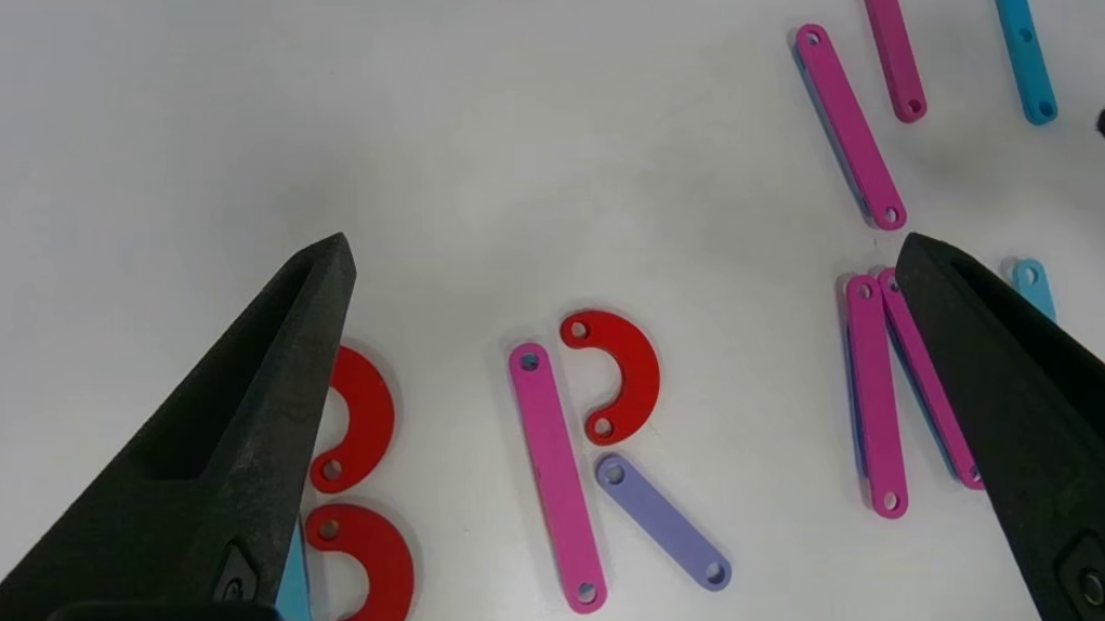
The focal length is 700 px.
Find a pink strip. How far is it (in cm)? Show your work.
Location: (533, 375)
Edge pixels: (524, 344), (589, 612)
Size in pixels = √((589 − 524)² + (612 − 344)²) = 276 px
Actual size ≈ 13.0 cm
Distance from the camera = focal length × actual size / size in pixels = 700 × 13.0 / 276 = 33.0 cm
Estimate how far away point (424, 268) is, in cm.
35.4
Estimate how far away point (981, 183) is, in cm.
42.5
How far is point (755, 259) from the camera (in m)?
0.388
